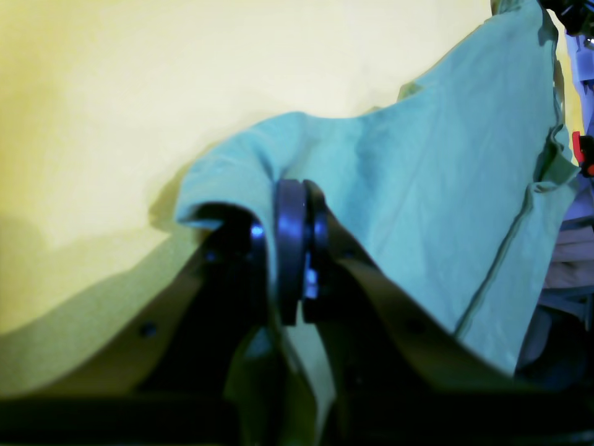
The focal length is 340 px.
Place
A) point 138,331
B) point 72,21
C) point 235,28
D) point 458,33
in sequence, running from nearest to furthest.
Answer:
point 138,331
point 72,21
point 235,28
point 458,33

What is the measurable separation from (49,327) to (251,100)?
10.9cm

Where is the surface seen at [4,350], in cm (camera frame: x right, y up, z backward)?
(-8.1, -3.5, -8.8)

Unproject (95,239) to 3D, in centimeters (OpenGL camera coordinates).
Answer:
(-6.3, -0.5, -10.2)

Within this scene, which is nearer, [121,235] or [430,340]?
[430,340]

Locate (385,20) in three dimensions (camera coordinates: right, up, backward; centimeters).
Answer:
(5.3, 12.1, -20.5)

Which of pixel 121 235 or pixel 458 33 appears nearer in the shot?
pixel 121 235

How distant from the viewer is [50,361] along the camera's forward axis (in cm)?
9.5

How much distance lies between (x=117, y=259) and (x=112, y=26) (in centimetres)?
7.5

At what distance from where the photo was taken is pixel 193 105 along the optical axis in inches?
4.86

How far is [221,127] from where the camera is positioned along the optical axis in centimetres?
13.1

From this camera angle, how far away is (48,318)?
0.310 ft

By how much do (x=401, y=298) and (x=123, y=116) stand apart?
0.329 feet

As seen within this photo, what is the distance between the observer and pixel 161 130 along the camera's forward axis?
116mm

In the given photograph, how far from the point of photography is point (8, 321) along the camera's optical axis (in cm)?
8.8

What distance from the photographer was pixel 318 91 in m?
0.166

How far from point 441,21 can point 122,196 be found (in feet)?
0.837

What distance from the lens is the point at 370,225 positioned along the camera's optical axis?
17.2cm

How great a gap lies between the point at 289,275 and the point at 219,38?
97mm

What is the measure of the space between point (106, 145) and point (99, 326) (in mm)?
57

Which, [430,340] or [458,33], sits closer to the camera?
[430,340]

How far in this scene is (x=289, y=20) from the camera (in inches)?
6.08

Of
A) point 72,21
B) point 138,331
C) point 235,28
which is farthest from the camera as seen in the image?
point 235,28
